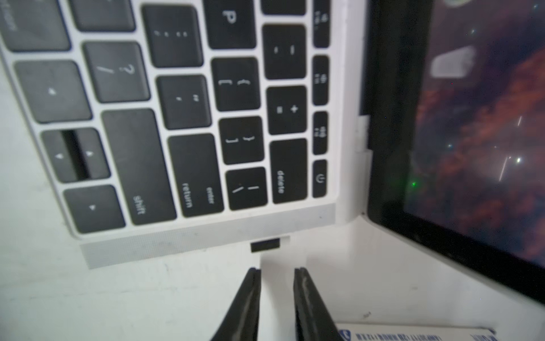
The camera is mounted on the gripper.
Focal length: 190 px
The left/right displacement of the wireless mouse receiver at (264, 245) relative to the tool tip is 5 mm left.
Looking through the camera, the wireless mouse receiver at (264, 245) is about 91 mm away.
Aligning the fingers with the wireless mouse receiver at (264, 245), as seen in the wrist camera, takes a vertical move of 17 mm up.
